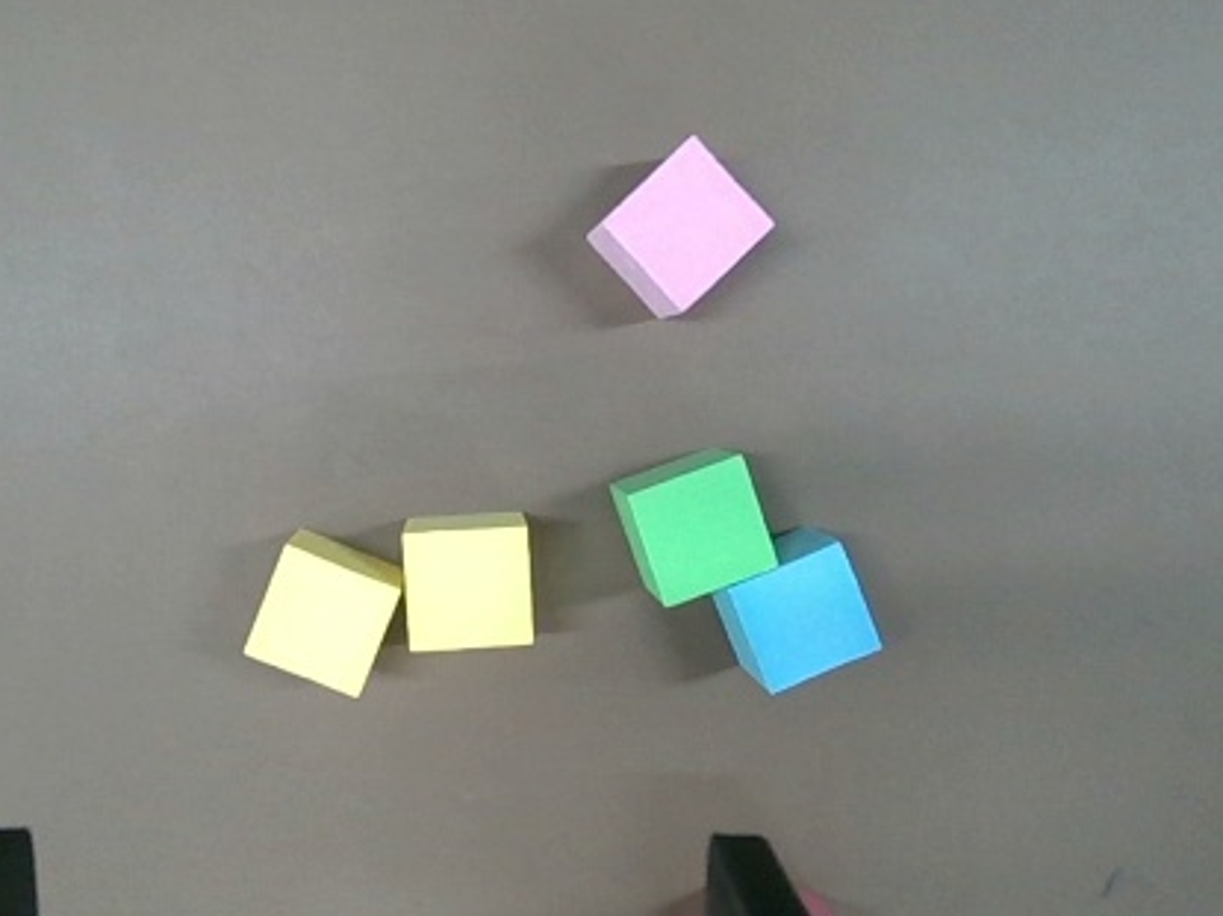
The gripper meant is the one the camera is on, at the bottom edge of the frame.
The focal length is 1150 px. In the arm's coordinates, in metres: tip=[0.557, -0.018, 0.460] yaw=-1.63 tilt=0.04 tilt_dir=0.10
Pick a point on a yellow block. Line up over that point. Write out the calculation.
Yellow block: at (464, 561)
Spot straight below the gripper: (429, 563)
Gap right in the image ≈ 0.018 m
Gap up in the image ≈ 0.001 m
Image right, in the arm's axes = (cos(yaw), sin(yaw)) = (cos(-1.63), sin(-1.63)) = (-0.059, -0.998)
Image up, in the arm's axes = (-sin(yaw), cos(yaw)) = (0.998, -0.059)
Move = gap right × image right + gap up × image up = 0.018 × (-0.059, -0.998) + 0.001 × (0.998, -0.059) = (0.000, -0.018) m
New position = tip + move = (0.557, -0.018) + (0.000, -0.018) = (0.557, -0.036) m
Length of the move = √(0.000² + (-0.018)²) = 0.018 m
Lined up before the move (within 0.02 m)? 0.018 < 0.02, so yes
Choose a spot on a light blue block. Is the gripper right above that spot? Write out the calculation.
Light blue block: at (797, 619)
Spot straight below the gripper: (429, 563)
Gap right in the image ≈ 0.184 m
Gap up in the image ≈ -0.032 m
Image right, in the arm's axes = (cos(yaw), sin(yaw)) = (cos(-1.63), sin(-1.63)) = (-0.059, -0.998)
Image up, in the arm's axes = (-sin(yaw), cos(yaw)) = (0.998, -0.059)
Move = gap right × image right + gap up × image up = 0.184 × (-0.059, -0.998) + (-0.032) × (0.998, -0.059) = (-0.043, -0.182) m
New position = tip + move = (0.557, -0.018) + (-0.043, -0.182) = (0.514, -0.200) m
Length of the move = √((-0.043)² + (-0.182)²) = 0.187 m
Lined up (within 0.02 m)? 0.187 ≥ 0.02, so no
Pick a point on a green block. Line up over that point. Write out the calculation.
Green block: at (699, 537)
Spot straight below the gripper: (429, 563)
Gap right in the image ≈ 0.135 m
Gap up in the image ≈ 0.011 m
Image right, in the arm's axes = (cos(yaw), sin(yaw)) = (cos(-1.63), sin(-1.63)) = (-0.059, -0.998)
Image up, in the arm's axes = (-sin(yaw), cos(yaw)) = (0.998, -0.059)
Move = gap right × image right + gap up × image up = 0.135 × (-0.059, -0.998) + 0.011 × (0.998, -0.059) = (0.003, -0.135) m
New position = tip + move = (0.557, -0.018) + (0.003, -0.135) = (0.560, -0.153) m
Length of the move = √(0.003² + (-0.135)²) = 0.135 m
Lined up before the move (within 0.02 m)? 0.135 ≥ 0.02, so no
